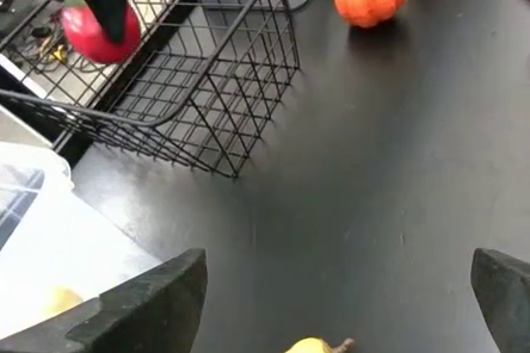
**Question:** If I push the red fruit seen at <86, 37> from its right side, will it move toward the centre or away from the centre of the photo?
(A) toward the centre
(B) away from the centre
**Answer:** (B)

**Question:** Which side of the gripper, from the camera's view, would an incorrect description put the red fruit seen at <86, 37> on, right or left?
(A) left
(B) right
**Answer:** (B)

